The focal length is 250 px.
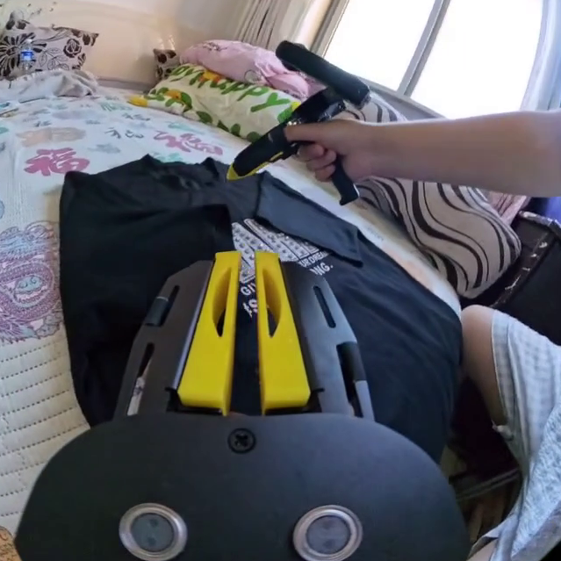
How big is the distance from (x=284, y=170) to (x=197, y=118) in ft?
2.49

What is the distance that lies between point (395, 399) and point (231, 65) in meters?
1.89

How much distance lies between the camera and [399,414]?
32.2 centimetres

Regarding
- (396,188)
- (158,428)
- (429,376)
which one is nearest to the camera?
(158,428)

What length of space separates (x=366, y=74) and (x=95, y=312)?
7.988 ft

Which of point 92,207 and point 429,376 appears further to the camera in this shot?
point 429,376

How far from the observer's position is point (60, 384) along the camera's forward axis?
163 millimetres

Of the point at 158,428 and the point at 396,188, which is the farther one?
the point at 396,188

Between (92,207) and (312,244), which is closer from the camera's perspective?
(92,207)

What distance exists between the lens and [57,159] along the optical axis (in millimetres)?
385

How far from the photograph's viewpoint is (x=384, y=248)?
2.623 ft

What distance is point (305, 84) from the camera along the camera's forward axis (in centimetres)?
140.7

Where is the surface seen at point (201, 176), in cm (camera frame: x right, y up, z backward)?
(-20.1, 26.7, -57.3)

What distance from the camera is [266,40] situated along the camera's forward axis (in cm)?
155.0

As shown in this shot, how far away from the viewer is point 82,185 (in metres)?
0.32

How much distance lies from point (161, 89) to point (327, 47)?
62.63 inches

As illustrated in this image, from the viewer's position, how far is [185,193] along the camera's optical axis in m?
0.49

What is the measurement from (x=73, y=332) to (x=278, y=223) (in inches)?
17.56

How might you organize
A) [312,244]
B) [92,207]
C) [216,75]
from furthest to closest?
[216,75] → [312,244] → [92,207]

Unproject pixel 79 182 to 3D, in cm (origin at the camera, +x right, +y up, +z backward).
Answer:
(-36.0, 16.8, -32.2)

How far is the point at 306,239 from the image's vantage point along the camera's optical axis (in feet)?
1.82

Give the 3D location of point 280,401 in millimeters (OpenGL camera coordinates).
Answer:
(1, -34, -67)

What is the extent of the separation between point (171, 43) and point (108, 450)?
2868 millimetres
